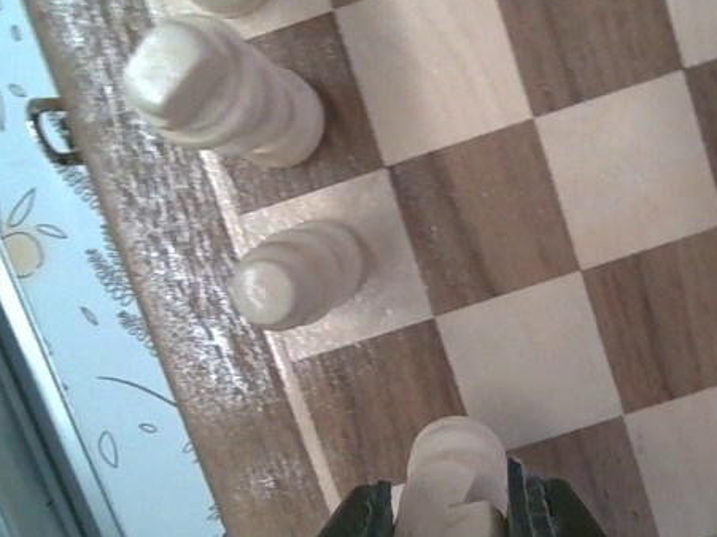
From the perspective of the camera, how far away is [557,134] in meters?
0.127

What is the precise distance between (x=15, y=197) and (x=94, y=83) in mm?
46

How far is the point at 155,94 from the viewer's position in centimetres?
8.0

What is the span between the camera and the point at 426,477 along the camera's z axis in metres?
0.096

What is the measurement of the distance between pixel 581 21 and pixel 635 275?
0.049 m

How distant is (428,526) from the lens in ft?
0.286

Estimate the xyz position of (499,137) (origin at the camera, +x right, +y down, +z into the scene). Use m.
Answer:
(0.027, -0.025, 0.128)

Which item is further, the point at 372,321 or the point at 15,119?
the point at 15,119

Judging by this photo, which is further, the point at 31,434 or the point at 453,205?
the point at 31,434

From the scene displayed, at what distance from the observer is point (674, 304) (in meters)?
0.127

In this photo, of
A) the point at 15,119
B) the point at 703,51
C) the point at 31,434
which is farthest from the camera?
the point at 31,434

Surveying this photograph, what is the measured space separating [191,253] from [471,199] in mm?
56

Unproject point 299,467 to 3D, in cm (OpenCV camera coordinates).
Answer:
(-1.1, 4.1, 14.1)

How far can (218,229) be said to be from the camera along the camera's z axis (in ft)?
0.453

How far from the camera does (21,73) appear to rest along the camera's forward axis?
165mm

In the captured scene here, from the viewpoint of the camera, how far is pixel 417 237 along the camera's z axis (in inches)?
5.22

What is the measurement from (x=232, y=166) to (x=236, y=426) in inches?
2.06

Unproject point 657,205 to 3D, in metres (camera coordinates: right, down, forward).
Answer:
(0.058, -0.012, 0.125)

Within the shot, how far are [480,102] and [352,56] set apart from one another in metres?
0.026

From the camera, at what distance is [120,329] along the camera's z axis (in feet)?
0.553

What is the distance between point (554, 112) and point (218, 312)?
76 mm

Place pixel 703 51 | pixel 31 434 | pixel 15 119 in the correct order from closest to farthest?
1. pixel 703 51
2. pixel 15 119
3. pixel 31 434
